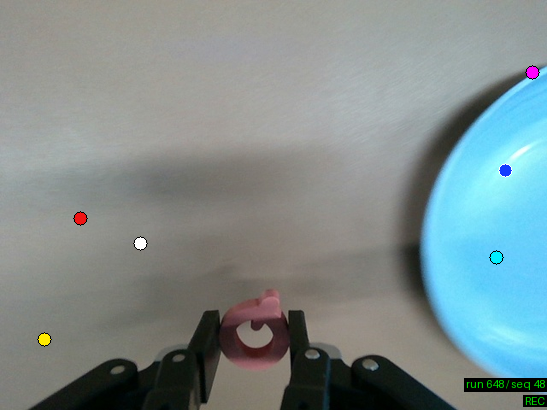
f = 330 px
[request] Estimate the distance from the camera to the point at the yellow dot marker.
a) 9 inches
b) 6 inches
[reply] a
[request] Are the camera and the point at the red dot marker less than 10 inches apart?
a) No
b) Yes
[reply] b
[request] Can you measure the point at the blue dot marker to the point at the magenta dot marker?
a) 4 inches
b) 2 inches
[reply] b
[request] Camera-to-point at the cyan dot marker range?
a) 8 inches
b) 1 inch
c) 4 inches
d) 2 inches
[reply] a
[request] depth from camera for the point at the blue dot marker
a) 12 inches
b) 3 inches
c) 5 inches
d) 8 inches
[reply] d
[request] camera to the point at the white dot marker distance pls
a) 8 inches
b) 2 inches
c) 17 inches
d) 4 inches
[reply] a
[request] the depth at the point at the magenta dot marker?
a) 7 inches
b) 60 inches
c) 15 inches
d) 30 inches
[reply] a
